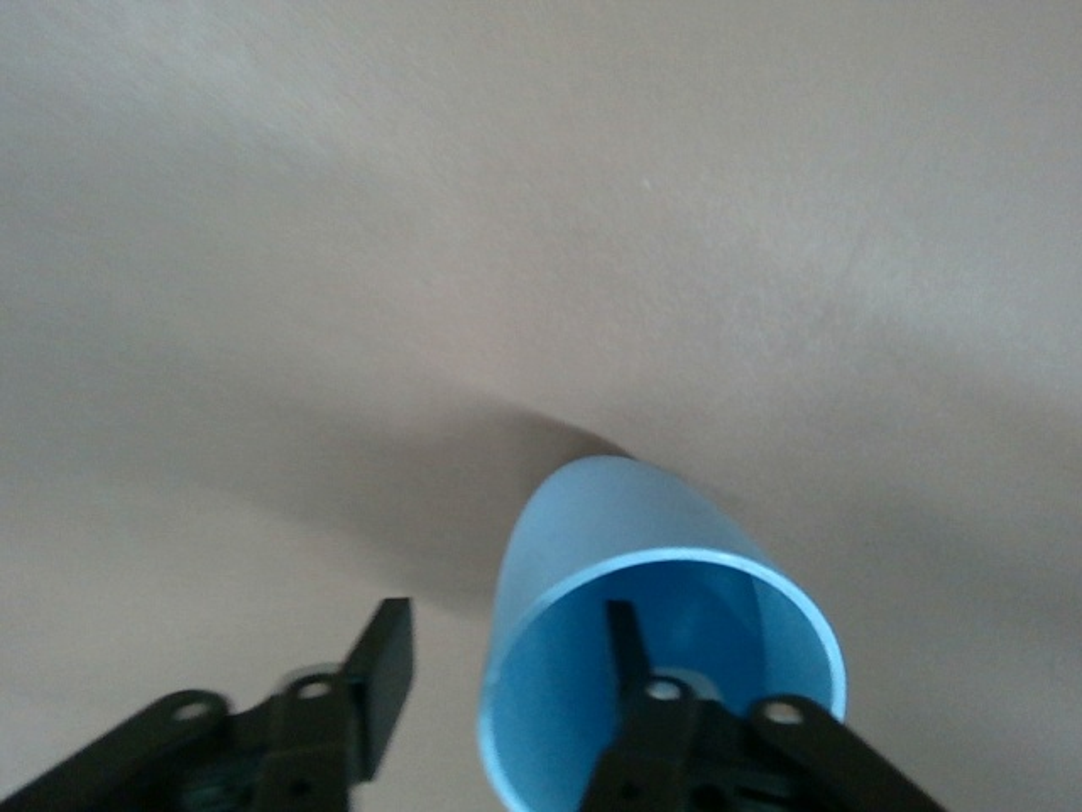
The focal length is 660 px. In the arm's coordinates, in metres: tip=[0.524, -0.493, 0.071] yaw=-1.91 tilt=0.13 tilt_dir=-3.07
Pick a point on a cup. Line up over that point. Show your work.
Cup: at (585, 542)
Going straight down, the gripper lands at: (505, 661)
Error right in the picture ≈ 0.018 m
Error up in the picture ≈ 0.043 m
Picture right, in the arm's axes = (cos(yaw), sin(yaw)) = (cos(-1.91), sin(-1.91)) = (-0.333, -0.943)
Picture up, in the arm's axes = (-sin(yaw), cos(yaw)) = (0.943, -0.333)
Move = error right * picture right + error up * picture up = 0.018 * (-0.333, -0.943) + 0.043 * (0.943, -0.333) = (0.035, -0.031) m
Target = tip + move = (0.524, -0.493) + (0.035, -0.031) = (0.559, -0.524) m
Distance to move = sqrt(0.035^2 + (-0.031)^2) = 0.047 m
Already lined up (within 0.02 m)? 0.047 >= 0.02, so no
